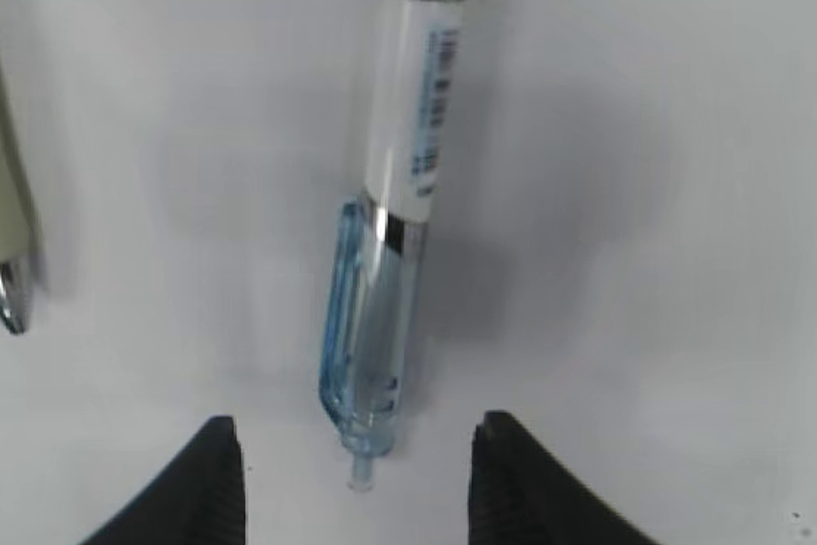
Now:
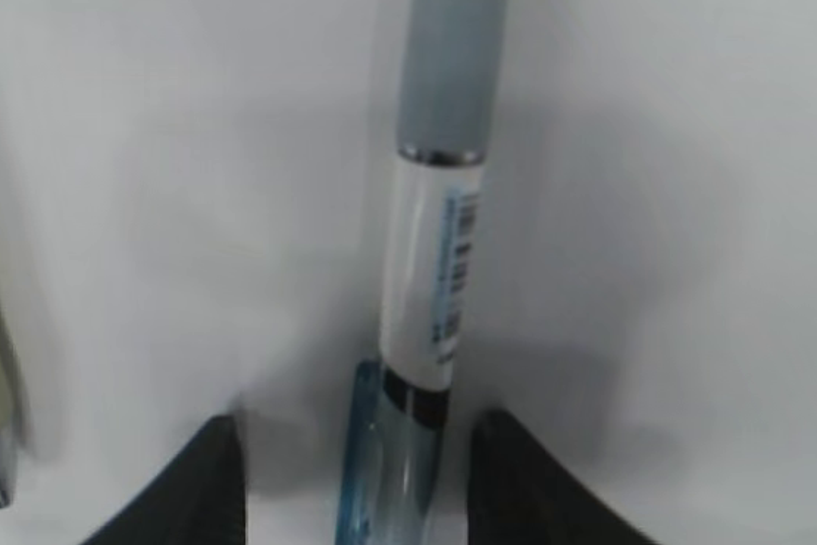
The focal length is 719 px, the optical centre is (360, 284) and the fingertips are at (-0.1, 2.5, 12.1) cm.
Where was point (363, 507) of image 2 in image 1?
[346, 342]
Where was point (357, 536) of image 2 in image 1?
[340, 370]
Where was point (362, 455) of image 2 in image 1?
[346, 292]
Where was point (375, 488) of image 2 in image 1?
[357, 317]
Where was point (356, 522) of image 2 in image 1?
[339, 357]
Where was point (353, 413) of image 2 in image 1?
[338, 252]
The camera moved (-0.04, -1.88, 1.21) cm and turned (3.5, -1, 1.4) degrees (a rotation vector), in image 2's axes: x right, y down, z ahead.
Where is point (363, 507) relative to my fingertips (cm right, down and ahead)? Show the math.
Match in image 1: (346, 342)
Lens distortion: small
Without the rotation = (346, 342) rotated by (-3.5, 1, -1.4) degrees = (360, 387)
Shift in y = 387 - 507 = -120 px
Pixels from centre = 387 - 284 = 103 px
Depth = (focal length * move down - pixels from centre * move ahead) / shift = (719 * (-1.88) - 103 * 1.21) / (-120) = (-1351.72 - 124.63) / (-120) = -1476.35 / (-120) = 12.3 cm
Right of the camera = (x - centre x) * depth / focal length = (363 - 360) * 12.3 / 719 = 0.1 cm
Down from the camera = (y - centre y) * depth / focal length = (507 - 284) * 12.3 / 719 = 3.8 cm
Offset = (right, down, depth) - fingertips = (0.1, 3.8, 12.3) - (-0.1, 2.5, 12.1) = (0.2, 1.3, 0.2) cm
Is that point where the fingertips would close? maybe
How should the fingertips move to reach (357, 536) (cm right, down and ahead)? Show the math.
Match in image 1: (340, 370)
Lens distortion: small
Without the rotation = (340, 370) rotated by (-3.5, 1, -1.4) degrees = (355, 415)
Shift in y = 415 - 536 = -121 px
Pixels from centre = 415 - 284 = 131 px
Depth = (focal length * move down - pixels from centre * move ahead) / shift = (719 * (-1.88) - 131 * 1.21) / (-121) = (-1351.72 - 158.51) / (-121) = -1510.23 / (-121) = 12.5 cm
Right of the camera = (x - centre x) * depth / focal length = (357 - 360) * 12.5 / 719 = -0.1 cm
Down from the camera = (y - centre y) * depth / focal length = (536 - 284) * 12.5 / 719 = 4.4 cm
Offset = (right, down, depth) - fingertips = (-0.1, 4.4, 12.5) - (-0.1, 2.5, 12.1) = (0.0, 1.9, 0.4) cm
Is that point where the fingertips would close? no
